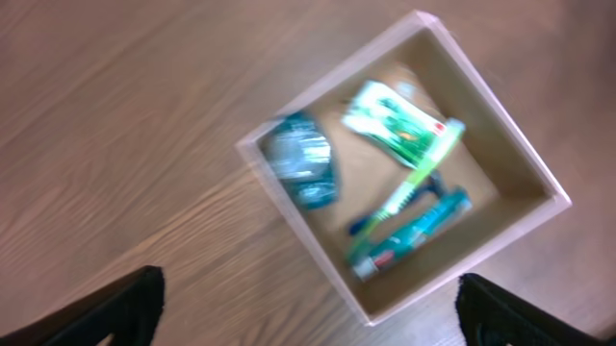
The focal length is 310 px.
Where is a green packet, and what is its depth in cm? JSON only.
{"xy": [383, 116], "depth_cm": 32.4}
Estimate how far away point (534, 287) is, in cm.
33.6
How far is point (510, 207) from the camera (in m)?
0.290
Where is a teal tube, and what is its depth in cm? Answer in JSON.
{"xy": [409, 236], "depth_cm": 32.8}
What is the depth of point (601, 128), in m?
0.331
